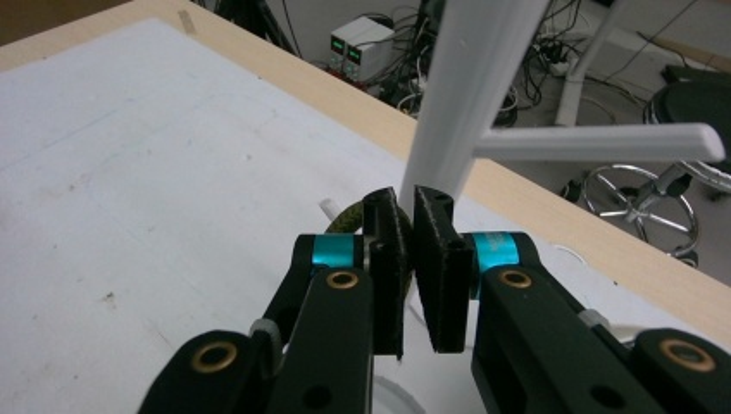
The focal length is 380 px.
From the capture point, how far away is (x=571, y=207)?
358mm

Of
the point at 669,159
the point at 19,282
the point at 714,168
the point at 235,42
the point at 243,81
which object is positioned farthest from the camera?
the point at 714,168

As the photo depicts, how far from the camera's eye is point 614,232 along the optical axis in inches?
13.63

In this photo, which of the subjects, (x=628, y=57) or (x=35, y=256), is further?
(x=628, y=57)

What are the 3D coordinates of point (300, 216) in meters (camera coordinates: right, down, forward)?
(-0.054, 0.008, 0.314)

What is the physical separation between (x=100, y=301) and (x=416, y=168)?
10.21 inches

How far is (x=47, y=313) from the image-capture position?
0.816ft

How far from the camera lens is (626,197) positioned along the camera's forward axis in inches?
46.74

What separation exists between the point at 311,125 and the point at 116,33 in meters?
0.285

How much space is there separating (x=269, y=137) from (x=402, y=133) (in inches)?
5.38

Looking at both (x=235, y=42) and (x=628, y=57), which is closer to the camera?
(x=235, y=42)

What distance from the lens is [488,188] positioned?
36.0cm

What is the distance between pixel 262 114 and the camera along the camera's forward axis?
38.5cm

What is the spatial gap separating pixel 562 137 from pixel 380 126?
0.323m

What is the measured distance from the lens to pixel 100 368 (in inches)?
9.14

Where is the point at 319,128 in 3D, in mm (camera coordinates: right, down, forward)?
(-46, -79, 381)

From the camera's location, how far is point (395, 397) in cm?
23.6

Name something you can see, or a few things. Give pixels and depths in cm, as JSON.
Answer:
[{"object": "horizontal peg", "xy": [606, 142], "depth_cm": 8.1}]
